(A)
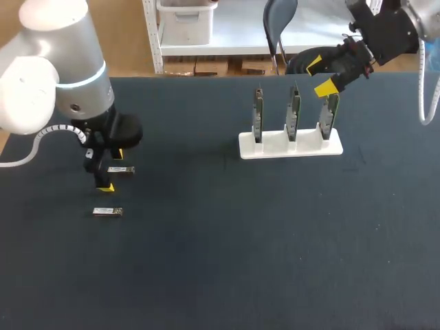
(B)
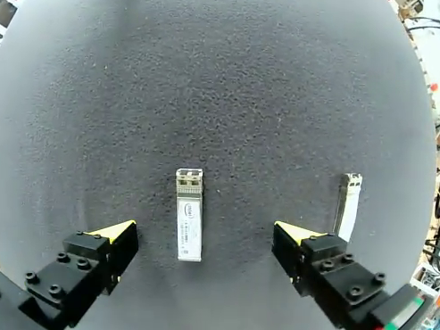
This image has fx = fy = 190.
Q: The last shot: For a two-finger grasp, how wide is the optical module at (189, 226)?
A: About 1.4 centimetres, judging by the image.
